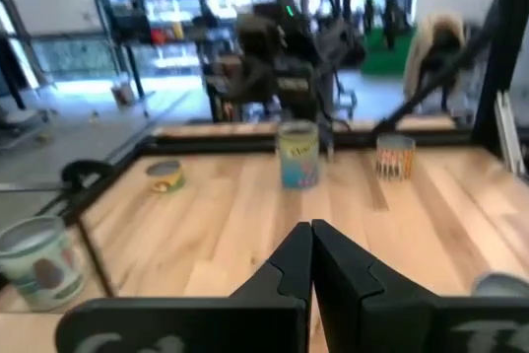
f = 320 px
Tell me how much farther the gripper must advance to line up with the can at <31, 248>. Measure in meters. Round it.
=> I'd say 0.18 m.
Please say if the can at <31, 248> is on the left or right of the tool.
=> Left, I think.
